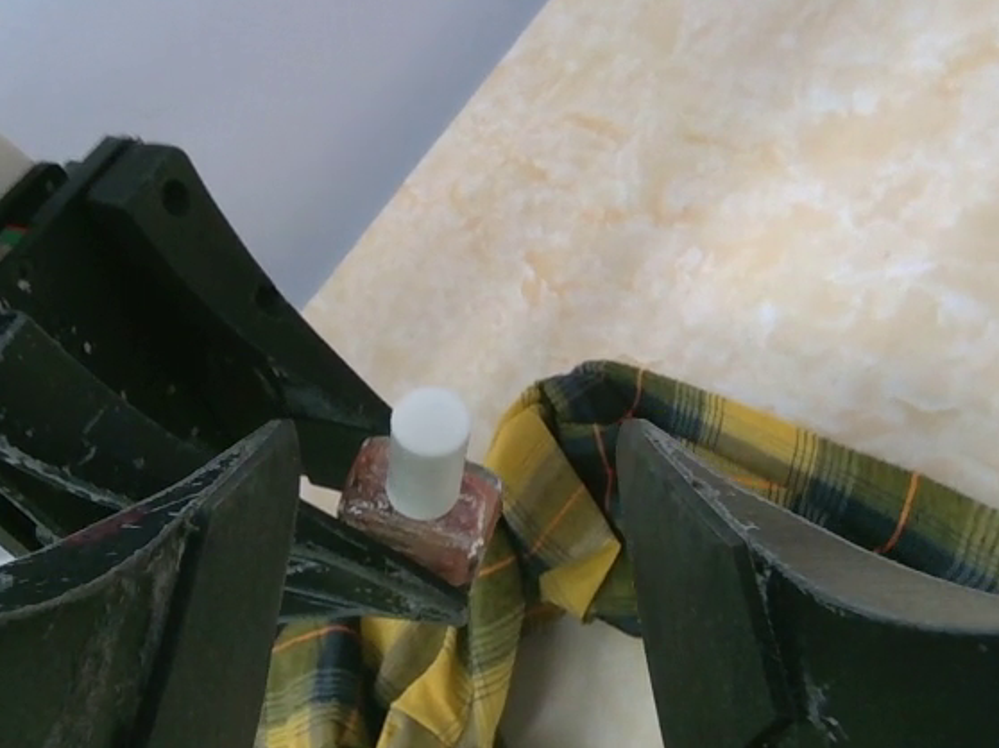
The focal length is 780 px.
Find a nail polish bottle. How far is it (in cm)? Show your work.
Position in the image: (419, 501)
Edges: (369, 439), (498, 515)
Size in the image = sqrt((498 - 369)^2 + (515 - 439)^2) = 150 px
Real size: about 3.4 cm
Depth = focal length * real size / size in the image = 780 * 3.4 / 150 = 17.7 cm
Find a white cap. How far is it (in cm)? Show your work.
Position in the image: (430, 414)
Edges: (389, 451), (464, 455)
Size in the image = sqrt((464 - 389)^2 + (455 - 451)^2) = 75 px
Real size: about 1.5 cm
Depth = focal length * real size / size in the image = 780 * 1.5 / 75 = 15.6 cm
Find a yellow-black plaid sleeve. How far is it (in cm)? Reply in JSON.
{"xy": [344, 671], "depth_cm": 35.9}
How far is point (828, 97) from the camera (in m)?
0.46
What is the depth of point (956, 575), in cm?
27.5
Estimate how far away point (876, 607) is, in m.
0.06
